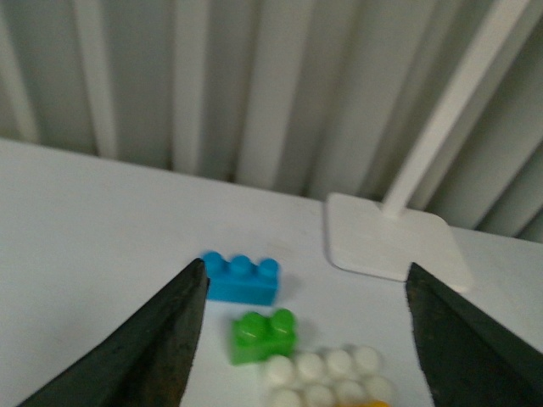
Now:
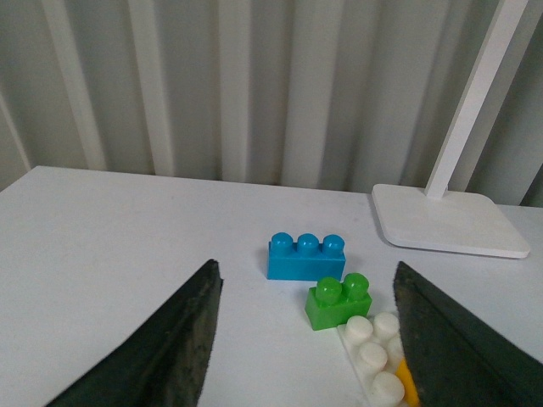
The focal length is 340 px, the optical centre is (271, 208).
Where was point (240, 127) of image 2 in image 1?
[192, 116]
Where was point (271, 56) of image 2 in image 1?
[233, 41]
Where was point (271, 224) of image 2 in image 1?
[211, 230]
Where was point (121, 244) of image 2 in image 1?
[34, 240]
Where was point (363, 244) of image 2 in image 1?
[306, 263]
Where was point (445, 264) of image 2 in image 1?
[386, 294]
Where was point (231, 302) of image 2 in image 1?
hidden
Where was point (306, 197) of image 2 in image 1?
[257, 200]
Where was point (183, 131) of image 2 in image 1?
[129, 112]
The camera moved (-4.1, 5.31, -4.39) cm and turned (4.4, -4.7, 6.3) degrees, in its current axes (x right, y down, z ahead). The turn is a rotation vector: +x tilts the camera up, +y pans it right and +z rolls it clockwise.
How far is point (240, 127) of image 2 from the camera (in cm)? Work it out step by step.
Match in image 1: (192, 116)
Lens distortion: small
Without the rotation = (192, 116) rotated by (-4.4, 4.7, -6.3) degrees = (214, 152)
Shift in x = 214 - 240 = -26 px
Pixels from centre = 214 - 271 = -57 px
Depth = (focal length * move right - pixels from centre * move ahead) / shift = (340 * (-4.1) - (-57) * (-4.39)) / (-26) = (-1394 - 250.23) / (-26) = -1644.23 / (-26) = 63.2 cm
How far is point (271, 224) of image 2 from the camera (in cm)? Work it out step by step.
Match in image 1: (211, 230)
Lens distortion: small
Without the rotation = (211, 230) rotated by (-4.4, 4.7, -6.3) degrees = (243, 261)
Shift in y = 261 - 224 = 37 px
Pixels from centre = 261 - 208 = 53 px
Depth = (focal length * move down - pixels from centre * move ahead) / shift = (340 * 5.31 - 53 * (-4.39)) / 37 = (1805.4 - (-232.67)) / 37 = 2038.07 / 37 = 55.1 cm
